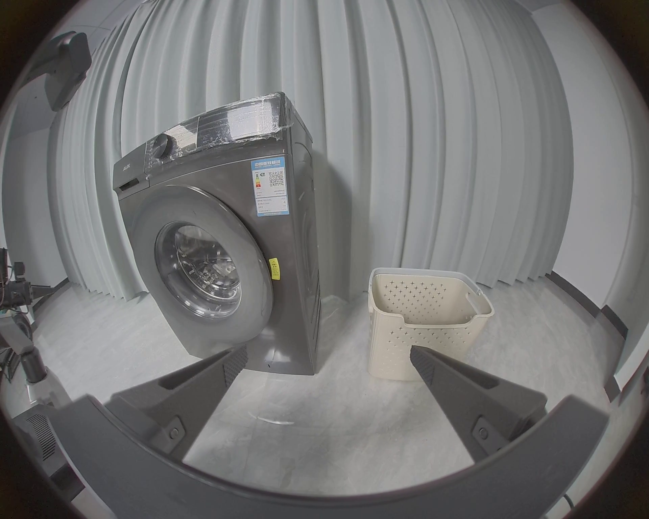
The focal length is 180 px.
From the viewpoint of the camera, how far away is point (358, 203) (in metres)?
0.796

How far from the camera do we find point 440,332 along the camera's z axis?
419 millimetres

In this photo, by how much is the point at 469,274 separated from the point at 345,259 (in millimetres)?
827

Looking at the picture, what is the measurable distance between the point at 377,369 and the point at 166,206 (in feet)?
2.687

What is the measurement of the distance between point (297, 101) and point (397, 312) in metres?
0.997

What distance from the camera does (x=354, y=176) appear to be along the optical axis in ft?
2.399

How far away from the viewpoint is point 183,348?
0.676 m

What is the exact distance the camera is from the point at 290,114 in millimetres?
276

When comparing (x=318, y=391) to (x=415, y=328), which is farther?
(x=318, y=391)

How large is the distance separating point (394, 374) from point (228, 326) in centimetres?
59.3

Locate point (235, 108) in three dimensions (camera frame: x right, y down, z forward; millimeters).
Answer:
(-170, -286, 247)

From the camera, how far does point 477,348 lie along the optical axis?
599 millimetres

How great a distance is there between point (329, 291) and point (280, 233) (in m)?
0.722

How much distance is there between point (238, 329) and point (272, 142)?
20.37 inches

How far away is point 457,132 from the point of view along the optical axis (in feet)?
2.005

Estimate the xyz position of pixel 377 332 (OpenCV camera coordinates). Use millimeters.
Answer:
(151, 213, 475)

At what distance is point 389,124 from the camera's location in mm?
649

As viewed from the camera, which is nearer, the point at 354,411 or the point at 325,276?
the point at 354,411

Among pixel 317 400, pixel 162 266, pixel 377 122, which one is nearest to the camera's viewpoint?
pixel 162 266

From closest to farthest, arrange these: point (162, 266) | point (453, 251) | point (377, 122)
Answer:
point (162, 266)
point (377, 122)
point (453, 251)

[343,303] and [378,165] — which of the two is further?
[343,303]

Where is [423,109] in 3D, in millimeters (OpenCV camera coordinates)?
(456, -691, 590)

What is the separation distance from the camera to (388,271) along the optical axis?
25.31 inches
